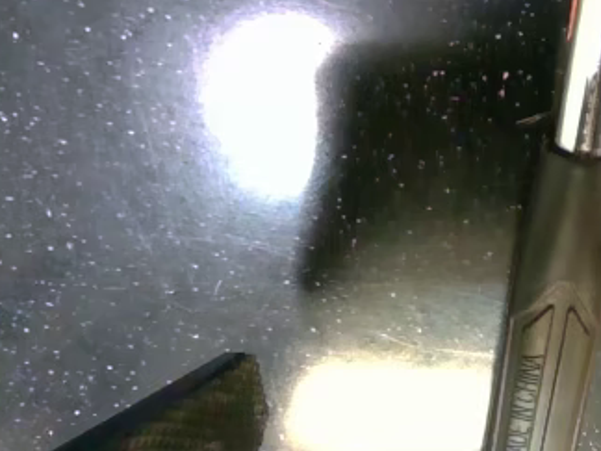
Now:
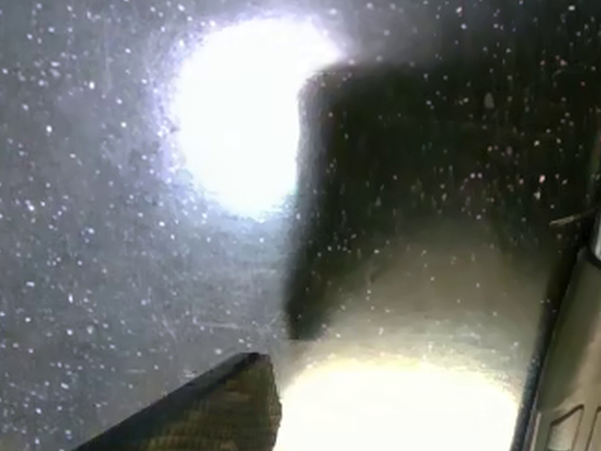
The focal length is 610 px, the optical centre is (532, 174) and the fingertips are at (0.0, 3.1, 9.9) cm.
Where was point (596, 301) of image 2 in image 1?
[561, 192]
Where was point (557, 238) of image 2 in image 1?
[525, 140]
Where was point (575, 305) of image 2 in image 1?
[541, 200]
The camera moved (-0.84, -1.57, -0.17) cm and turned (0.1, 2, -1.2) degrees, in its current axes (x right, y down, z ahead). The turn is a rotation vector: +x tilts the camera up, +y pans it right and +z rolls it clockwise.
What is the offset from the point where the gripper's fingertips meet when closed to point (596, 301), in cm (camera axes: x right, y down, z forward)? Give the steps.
Same point in image 1: (561, 192)
Lens distortion: small
Without the rotation = (561, 192) rotated by (-0.1, -2, 1.2) degrees = (539, 193)
Parallax in y = 193 − 301 = -108 px
Pixels from centre = 193 − 174 = 19 px
Depth = (focal length × move down − pixels from centre × move ahead) / parallax = (610 × (-1.57) − 19 × (-0.17)) / (-108) = (-957.7 − (-3.23)) / (-108) = -954.47 / (-108) = 8.8 cm
Right of the camera = (x − centre x) × depth / focal length = (596 − 532) × 8.8 / 610 = 0.9 cm
Down from the camera = (y − centre y) × depth / focal length = (301 − 174) × 8.8 / 610 = 1.8 cm
Offset = (right, down, depth) − fingertips = (0.9, 1.8, 8.8) − (0.0, 3.1, 9.9) = (0.9, -1.3, -1.1) cm
Is that point where the fingertips would close? maybe
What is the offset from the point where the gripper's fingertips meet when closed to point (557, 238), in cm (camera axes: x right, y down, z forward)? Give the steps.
Same point in image 1: (525, 140)
Lens distortion: small
Without the rotation = (525, 140) rotated by (-0.1, -2, 1.2) degrees = (504, 141)
Parallax in y = 141 − 238 = -97 px
Pixels from centre = 141 − 174 = -33 px
Depth = (focal length × move down − pixels from centre × move ahead) / parallax = (610 × (-1.57) − (-33) × (-0.17)) / (-97) = (-957.7 − 5.61) / (-97) = -963.31 / (-97) = 9.9 cm
Right of the camera = (x − centre x) × depth / focal length = (557 − 532) × 9.9 / 610 = 0.4 cm
Down from the camera = (y − centre y) × depth / focal length = (238 − 174) × 9.9 / 610 = 1.0 cm
Offset = (right, down, depth) − fingertips = (0.4, 1.0, 9.9) − (0.0, 3.1, 9.9) = (0.4, -2.1, 0.0) cm
Is that point where the fingertips would close? maybe
